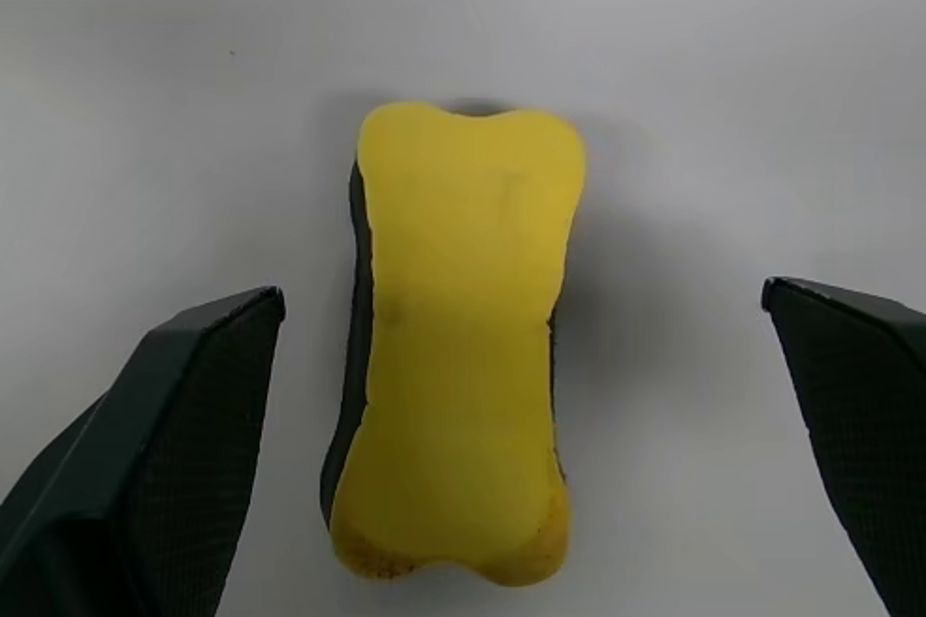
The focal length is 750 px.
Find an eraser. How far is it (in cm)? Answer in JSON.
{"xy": [452, 339], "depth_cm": 11.4}
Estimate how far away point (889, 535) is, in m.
0.077
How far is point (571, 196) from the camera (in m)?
0.122
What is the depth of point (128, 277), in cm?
13.1
